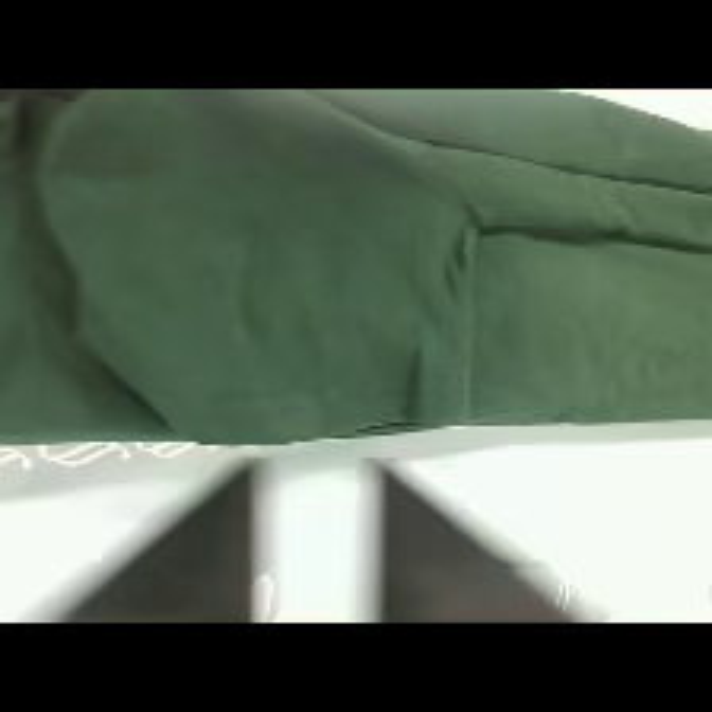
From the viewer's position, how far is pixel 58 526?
0.277 m

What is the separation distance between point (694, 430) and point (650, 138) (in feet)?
0.542

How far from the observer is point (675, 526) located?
42.6 centimetres

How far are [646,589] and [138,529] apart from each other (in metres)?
0.280

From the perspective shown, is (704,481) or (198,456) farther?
(704,481)

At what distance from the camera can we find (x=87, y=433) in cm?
27.9

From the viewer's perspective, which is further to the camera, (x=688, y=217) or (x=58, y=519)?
(x=688, y=217)

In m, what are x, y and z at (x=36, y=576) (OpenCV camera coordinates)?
(-0.106, 0.075, 0.273)

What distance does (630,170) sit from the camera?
391mm

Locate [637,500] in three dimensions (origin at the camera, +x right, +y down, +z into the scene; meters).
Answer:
(0.165, 0.072, 0.413)

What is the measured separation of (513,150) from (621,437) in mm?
162

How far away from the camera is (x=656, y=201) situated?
1.296 feet

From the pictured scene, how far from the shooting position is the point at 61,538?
27.7 cm

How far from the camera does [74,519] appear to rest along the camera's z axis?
0.279 metres

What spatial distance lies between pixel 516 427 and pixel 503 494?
0.033 m

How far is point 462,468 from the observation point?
14.14 inches

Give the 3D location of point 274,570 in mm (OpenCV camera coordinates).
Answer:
(-23, 83, 313)

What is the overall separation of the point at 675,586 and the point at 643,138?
245 millimetres

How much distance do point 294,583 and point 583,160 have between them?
0.811ft

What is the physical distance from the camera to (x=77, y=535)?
0.280 metres
